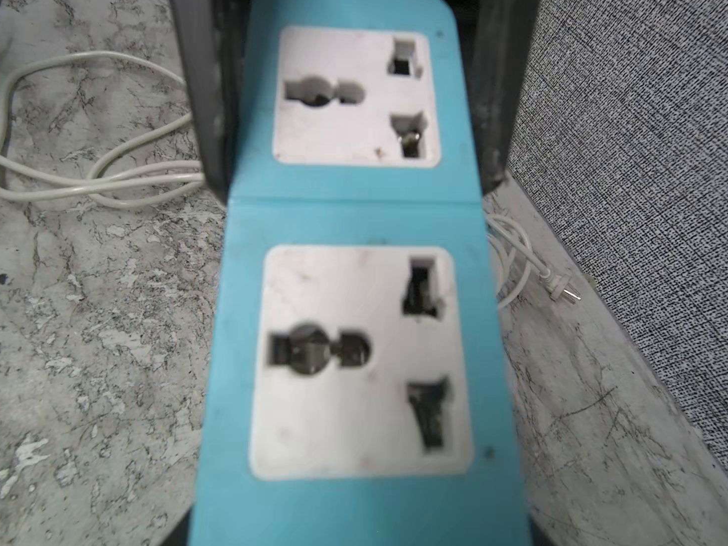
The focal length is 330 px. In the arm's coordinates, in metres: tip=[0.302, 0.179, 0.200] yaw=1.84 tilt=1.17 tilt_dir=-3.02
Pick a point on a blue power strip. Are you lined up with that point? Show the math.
Blue power strip: at (449, 516)
Spot straight below the gripper: (374, 447)
Gap right in the image ≈ -0.008 m, after correcting for the viewing angle (in raw pixels, the point is right of the landing spot)
Gap up in the image ≈ -0.017 m
Image right, in the arm's axes = (cos(yaw), sin(yaw)) = (cos(1.84), sin(1.84)) = (-0.266, 0.964)
Image up, in the arm's axes = (-sin(yaw), cos(yaw)) = (-0.964, -0.266)
Move = gap right * image right + gap up * image up = -0.008 * (-0.266, 0.964) + (-0.017) * (-0.964, -0.266) = (0.019, -0.003) m
New position = tip + move = (0.302, 0.179) + (0.019, -0.003) = (0.321, 0.176) m
Length of the move = sqrt(0.019^2 + (-0.003)^2) = 0.019 m
Lined up (within 0.02 m)? 0.019 < 0.02, so yes
